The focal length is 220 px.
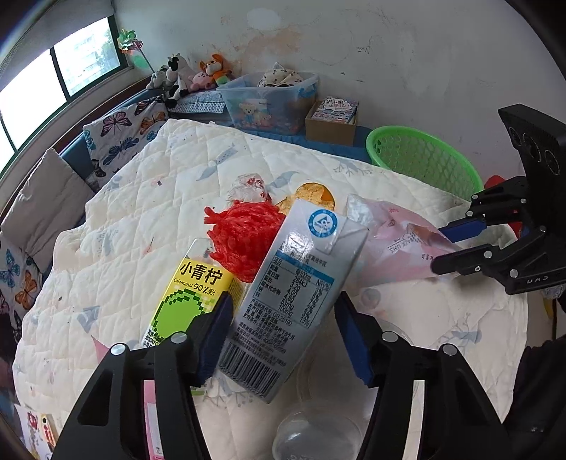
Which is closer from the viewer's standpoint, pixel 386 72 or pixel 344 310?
pixel 344 310

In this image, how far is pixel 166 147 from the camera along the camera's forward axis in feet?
1.196

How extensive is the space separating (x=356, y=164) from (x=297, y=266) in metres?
0.232

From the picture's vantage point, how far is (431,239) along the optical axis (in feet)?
0.468

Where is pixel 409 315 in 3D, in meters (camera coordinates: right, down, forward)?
(0.112, 0.066, 0.160)

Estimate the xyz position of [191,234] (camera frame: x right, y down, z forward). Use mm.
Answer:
(-106, -7, 238)

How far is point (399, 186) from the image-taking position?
0.816 feet

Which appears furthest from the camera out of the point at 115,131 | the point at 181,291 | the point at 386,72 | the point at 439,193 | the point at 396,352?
the point at 115,131

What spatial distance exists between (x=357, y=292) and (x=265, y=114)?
36.79 inches

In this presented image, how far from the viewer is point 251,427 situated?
12.2 cm

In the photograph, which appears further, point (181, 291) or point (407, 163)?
point (407, 163)

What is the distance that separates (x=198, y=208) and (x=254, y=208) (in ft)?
0.487

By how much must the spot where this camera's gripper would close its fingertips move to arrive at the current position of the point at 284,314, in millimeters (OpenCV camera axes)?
(2, -1, -33)

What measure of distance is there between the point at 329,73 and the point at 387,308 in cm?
107.6

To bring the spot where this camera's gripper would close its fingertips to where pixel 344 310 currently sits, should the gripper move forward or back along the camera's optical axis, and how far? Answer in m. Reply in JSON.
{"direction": "back", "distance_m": 0.031}

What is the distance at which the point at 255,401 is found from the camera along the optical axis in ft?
0.444

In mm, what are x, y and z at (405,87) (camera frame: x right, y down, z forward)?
(540, -675, 663)

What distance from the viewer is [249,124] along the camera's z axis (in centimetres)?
95.7

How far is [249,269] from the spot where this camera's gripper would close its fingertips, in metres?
0.028

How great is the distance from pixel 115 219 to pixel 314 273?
335mm

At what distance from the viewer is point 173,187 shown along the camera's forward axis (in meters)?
0.294

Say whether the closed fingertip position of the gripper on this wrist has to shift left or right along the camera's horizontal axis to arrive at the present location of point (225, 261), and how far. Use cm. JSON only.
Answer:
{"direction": "left", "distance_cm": 3.7}

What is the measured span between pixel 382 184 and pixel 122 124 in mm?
1424

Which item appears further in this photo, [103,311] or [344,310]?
[103,311]

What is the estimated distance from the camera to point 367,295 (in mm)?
177

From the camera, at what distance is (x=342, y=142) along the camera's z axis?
82.2 centimetres

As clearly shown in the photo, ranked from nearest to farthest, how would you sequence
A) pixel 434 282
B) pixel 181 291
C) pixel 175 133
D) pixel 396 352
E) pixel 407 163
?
1. pixel 396 352
2. pixel 181 291
3. pixel 434 282
4. pixel 175 133
5. pixel 407 163
